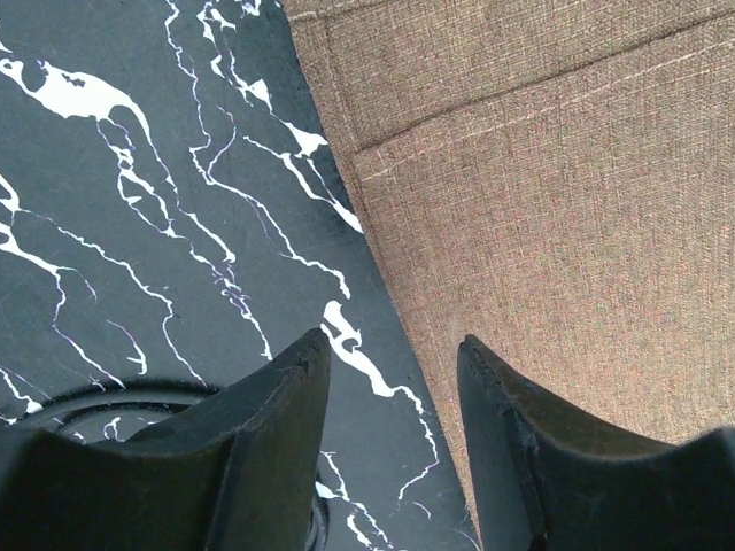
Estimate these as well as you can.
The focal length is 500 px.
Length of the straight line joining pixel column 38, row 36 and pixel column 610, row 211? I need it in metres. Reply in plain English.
Between pixel column 38, row 36 and pixel column 610, row 211, the distance is 0.185 m.
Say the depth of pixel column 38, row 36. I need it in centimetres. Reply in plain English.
Seen from the camera, pixel column 38, row 36 lies at a depth of 14.9 cm.
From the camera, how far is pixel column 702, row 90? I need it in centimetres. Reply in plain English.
Pixel column 702, row 90 is at a depth of 14.5 cm.
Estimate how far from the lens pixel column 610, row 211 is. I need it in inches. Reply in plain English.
Looking through the camera, pixel column 610, row 211 is about 6.5 in away.
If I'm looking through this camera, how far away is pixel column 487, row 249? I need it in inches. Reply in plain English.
From where the picture was taken, pixel column 487, row 249 is about 6.9 in away.
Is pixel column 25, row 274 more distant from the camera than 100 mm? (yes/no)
yes
